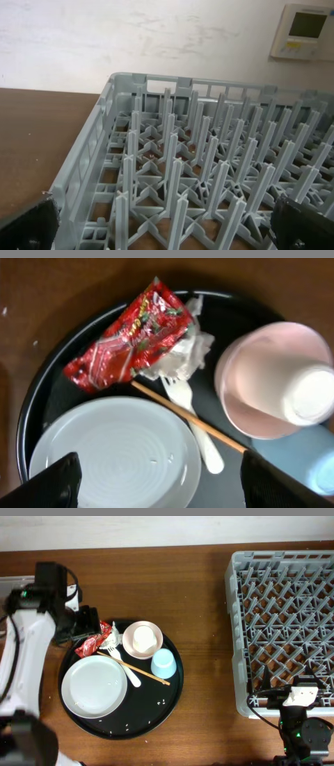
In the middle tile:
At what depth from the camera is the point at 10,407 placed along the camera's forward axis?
9.24 inches

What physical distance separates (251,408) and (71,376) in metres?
0.195

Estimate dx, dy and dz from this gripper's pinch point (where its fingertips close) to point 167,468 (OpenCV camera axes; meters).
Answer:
(0.003, 0.074, 0.187)

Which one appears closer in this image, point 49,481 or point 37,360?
point 49,481

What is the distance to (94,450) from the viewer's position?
259 mm

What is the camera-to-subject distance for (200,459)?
275 millimetres

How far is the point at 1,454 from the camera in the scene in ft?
0.802

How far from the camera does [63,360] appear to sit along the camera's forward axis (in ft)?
0.731

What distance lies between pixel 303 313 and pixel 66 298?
27.0 centimetres

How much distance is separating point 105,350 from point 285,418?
178 mm

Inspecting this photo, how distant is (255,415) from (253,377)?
0.047 m

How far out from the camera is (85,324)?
0.208 metres

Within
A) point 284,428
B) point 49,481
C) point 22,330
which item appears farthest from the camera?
point 284,428

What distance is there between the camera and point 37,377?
0.211 metres

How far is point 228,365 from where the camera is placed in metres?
0.232

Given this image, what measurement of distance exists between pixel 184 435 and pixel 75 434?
0.406 feet

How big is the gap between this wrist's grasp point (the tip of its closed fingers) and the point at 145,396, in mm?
158

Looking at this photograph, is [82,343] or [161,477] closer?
[82,343]

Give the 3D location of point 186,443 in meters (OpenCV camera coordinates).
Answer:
(0.023, 0.072, 0.271)

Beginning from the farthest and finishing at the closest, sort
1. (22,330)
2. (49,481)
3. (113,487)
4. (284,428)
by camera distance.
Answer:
(113,487)
(284,428)
(22,330)
(49,481)

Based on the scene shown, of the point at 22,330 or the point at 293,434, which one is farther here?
the point at 293,434

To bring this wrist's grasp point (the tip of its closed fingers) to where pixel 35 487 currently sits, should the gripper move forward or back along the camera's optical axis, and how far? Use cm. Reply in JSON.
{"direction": "back", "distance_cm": 3.1}

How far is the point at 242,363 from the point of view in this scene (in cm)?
23.8

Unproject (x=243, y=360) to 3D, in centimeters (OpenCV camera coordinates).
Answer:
(8.0, -2.3, 23.7)

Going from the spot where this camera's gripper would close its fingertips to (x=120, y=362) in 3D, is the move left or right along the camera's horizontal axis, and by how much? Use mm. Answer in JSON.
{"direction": "left", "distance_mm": 45}

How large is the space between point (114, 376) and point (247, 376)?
0.137m

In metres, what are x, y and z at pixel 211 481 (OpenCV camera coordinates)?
(0.060, 0.132, 0.302)
